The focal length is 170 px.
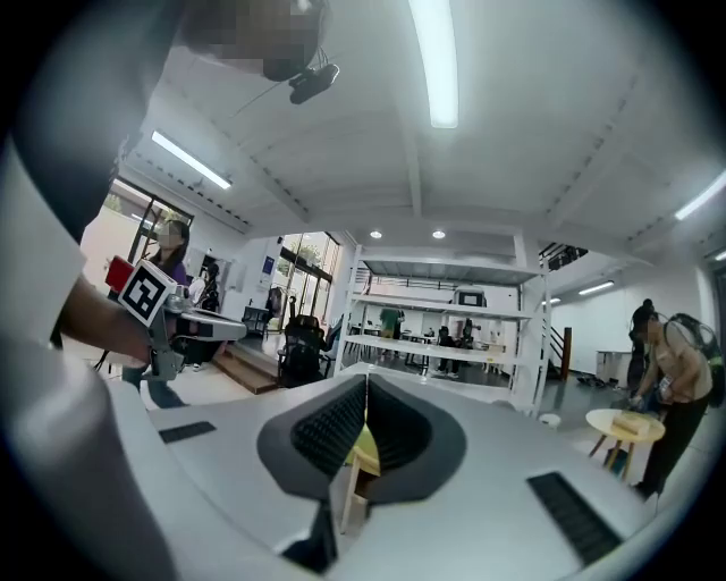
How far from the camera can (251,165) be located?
168.4cm

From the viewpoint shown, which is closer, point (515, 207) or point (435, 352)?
point (435, 352)

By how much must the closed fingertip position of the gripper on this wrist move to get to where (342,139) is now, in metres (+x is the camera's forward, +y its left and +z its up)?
(1.291, 0.243, 1.600)

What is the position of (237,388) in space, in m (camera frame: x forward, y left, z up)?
(1.838, 1.766, -1.334)

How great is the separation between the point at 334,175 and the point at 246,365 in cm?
321.4

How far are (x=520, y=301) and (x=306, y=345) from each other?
2.733 m

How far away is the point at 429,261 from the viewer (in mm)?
1589

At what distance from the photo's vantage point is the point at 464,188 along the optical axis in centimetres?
174.7

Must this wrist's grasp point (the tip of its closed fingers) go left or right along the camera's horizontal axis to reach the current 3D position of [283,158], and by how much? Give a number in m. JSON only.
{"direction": "left", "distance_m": 1.017}

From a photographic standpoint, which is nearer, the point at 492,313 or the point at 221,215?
the point at 492,313

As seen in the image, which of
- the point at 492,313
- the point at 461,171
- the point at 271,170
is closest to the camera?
the point at 492,313

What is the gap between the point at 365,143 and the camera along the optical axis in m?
1.428

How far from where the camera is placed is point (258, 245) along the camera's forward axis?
4.064 m

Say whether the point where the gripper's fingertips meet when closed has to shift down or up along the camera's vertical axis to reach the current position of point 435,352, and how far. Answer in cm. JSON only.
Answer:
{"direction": "down", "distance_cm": 47.9}

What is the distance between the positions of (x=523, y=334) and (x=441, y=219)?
177.2cm

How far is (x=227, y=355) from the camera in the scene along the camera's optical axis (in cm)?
255.5

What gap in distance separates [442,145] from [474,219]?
1.091m

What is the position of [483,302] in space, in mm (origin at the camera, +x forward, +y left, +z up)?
(1483, -1139, -108)

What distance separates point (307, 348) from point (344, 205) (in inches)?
86.63

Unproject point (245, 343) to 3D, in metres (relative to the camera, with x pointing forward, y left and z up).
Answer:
(3.316, 2.725, -1.171)

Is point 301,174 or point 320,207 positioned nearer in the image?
point 301,174

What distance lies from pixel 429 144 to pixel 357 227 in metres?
1.619

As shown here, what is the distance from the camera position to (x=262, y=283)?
4.299 meters

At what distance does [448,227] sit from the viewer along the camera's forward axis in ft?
7.262

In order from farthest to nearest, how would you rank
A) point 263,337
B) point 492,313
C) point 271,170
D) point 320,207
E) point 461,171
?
point 263,337
point 320,207
point 271,170
point 461,171
point 492,313

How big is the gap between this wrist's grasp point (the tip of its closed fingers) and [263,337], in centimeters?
499.8

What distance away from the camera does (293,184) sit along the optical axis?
216.2 cm
